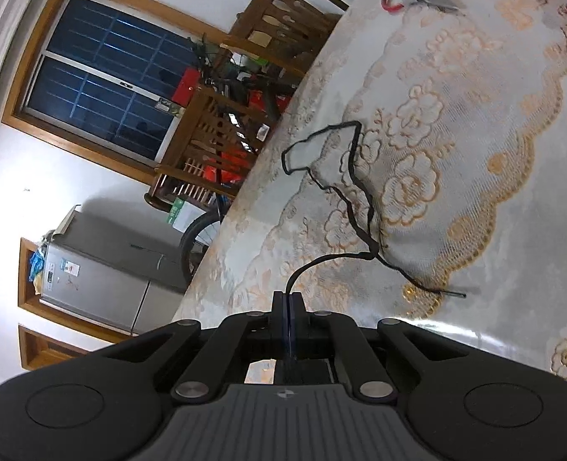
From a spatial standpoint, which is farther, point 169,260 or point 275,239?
point 169,260

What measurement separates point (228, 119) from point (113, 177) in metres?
1.314

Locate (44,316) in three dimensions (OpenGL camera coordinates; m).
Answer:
(-2.400, -0.884, -2.398)

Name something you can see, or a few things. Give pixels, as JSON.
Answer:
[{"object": "lace", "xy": [355, 199]}]

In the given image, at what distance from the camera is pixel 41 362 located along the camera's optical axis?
2.785 meters

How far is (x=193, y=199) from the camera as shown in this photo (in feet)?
6.272

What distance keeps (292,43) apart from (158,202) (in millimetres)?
1599

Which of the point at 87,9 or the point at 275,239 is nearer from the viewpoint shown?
the point at 275,239

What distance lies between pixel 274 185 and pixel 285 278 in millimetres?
202

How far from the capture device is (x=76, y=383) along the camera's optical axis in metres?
0.050

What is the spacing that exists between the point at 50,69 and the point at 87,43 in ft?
1.245

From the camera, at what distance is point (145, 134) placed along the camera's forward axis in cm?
223.9

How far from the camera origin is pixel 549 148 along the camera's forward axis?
15.5 cm

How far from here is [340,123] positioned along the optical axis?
41.9 centimetres

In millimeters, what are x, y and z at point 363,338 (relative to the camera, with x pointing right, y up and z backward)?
(21, -28, -77)

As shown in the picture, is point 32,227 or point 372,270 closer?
point 372,270

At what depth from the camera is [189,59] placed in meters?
2.061

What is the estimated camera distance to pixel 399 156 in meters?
0.295
